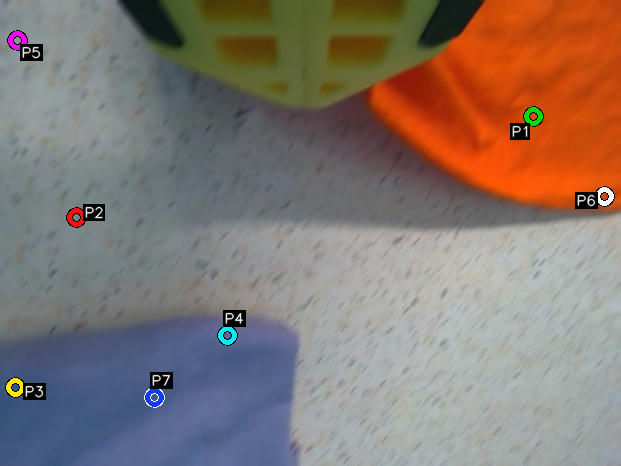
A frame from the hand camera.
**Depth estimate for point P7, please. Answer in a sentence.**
From where the picture was taken, point P7 is about 15.3 cm away.

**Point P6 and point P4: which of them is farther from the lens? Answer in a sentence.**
In this photo, of point P6 and point P4, the more distant one is point P6.

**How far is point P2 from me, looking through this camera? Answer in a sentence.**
Along the camera's viewing axis, point P2 is 15.2 cm out.

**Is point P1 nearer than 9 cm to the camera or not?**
No.

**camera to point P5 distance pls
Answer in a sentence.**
Point P5 appears at a camera distance of 13.6 cm.

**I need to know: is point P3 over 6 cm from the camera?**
Yes.

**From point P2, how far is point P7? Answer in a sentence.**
Going straight from point P2 to point P7 covers 7.9 cm.

